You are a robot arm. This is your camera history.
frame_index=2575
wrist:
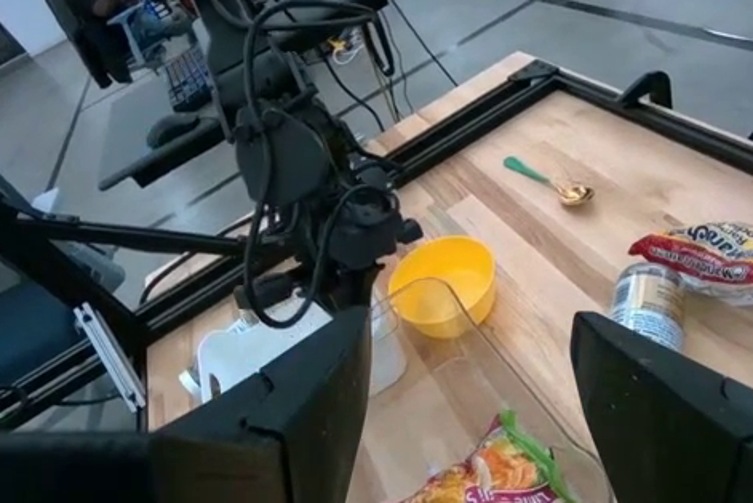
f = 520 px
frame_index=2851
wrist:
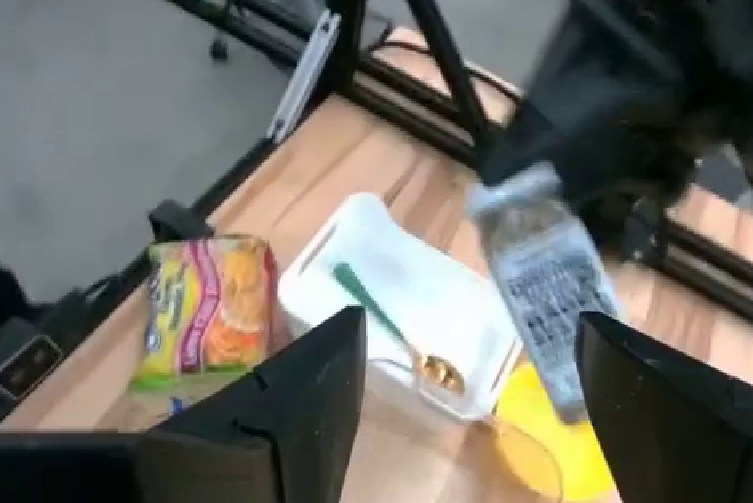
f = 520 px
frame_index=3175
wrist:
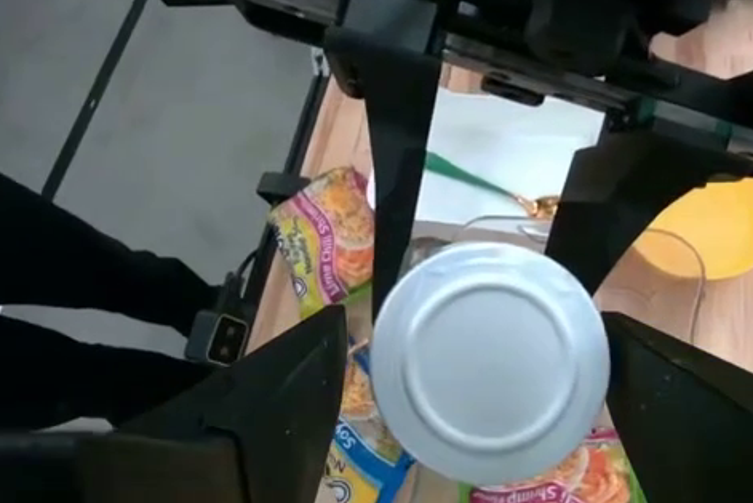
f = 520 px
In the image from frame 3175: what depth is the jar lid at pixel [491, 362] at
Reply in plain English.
Somewhere near 9.4 centimetres.
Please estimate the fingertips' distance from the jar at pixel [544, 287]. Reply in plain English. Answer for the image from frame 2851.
10.4 centimetres from the fingertips.
